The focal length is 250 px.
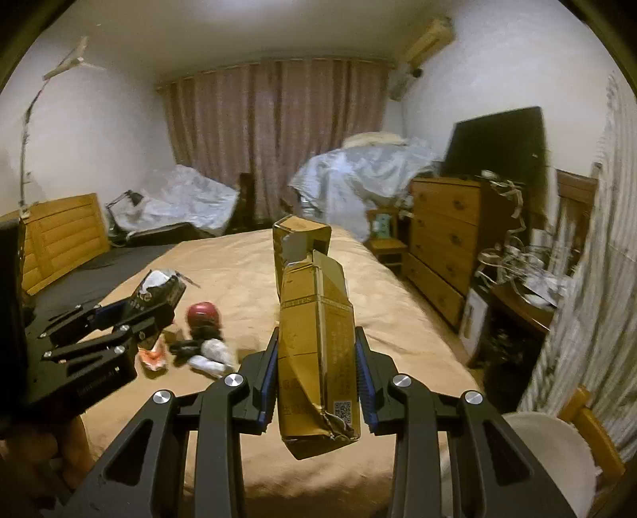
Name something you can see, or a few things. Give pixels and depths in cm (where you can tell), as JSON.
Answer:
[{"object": "dark TV", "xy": [498, 144], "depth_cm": 108.1}, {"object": "wooden dresser", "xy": [446, 243], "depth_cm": 137.3}, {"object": "cluttered desk", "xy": [522, 303], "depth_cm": 75.3}, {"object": "crushed gold carton", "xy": [315, 339], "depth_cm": 9.7}, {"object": "white bin", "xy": [553, 450]}]

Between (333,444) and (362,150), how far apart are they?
8.105 feet

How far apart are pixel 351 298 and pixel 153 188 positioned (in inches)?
95.23

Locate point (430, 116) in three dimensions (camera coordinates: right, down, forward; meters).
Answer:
(1.084, -1.521, 1.898)

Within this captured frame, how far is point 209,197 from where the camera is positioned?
2.239 m

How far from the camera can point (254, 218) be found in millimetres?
2631

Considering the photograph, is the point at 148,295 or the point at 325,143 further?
the point at 325,143

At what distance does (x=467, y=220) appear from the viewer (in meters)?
1.120

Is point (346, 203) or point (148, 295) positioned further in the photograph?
point (346, 203)

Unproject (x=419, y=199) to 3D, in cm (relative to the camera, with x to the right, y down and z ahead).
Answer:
(73.6, -52.5, 168.3)

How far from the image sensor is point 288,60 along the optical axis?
6.826 ft

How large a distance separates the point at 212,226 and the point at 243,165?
3.076ft

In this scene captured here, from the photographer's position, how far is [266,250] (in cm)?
113.2

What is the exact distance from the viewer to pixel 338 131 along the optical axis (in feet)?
8.268

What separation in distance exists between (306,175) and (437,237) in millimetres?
1504

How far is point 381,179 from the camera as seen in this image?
1.998 metres

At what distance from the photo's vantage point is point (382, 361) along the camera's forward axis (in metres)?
0.091

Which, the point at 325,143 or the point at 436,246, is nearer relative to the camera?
the point at 436,246
